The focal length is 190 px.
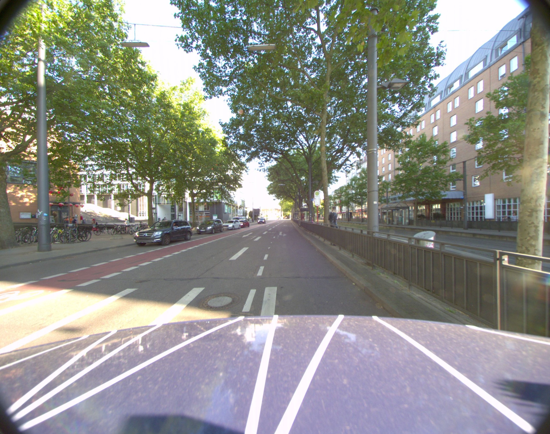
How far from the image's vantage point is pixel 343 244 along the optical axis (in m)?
7.17

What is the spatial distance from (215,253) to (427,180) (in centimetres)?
2699

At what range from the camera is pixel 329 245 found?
31.3 ft

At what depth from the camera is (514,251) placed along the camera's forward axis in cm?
896

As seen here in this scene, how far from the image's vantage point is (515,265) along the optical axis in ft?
21.3

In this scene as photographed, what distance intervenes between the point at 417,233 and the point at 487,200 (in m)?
19.5

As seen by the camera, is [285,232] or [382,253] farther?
[285,232]

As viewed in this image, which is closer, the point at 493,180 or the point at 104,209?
the point at 493,180

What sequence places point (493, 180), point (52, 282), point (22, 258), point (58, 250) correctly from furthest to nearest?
point (493, 180), point (58, 250), point (22, 258), point (52, 282)

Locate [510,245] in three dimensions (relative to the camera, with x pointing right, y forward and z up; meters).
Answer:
(13.06, 10.76, -1.46)

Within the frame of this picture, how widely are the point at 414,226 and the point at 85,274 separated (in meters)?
29.5

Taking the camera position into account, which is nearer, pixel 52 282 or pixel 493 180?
pixel 52 282

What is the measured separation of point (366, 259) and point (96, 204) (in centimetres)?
8166

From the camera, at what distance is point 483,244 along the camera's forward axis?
1104 cm

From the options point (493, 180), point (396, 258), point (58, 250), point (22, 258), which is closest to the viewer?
point (396, 258)

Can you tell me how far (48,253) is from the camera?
30.7ft

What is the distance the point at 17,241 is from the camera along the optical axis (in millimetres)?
10907

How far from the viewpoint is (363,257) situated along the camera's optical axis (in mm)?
5354

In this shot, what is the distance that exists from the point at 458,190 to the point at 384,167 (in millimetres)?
26444

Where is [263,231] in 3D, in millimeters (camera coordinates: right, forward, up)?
(-1459, 23021, -1495)

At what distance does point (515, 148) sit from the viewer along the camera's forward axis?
39.5ft

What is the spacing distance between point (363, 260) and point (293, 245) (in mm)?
6022

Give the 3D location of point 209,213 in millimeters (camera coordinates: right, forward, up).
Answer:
(-22444, 65356, 1805)
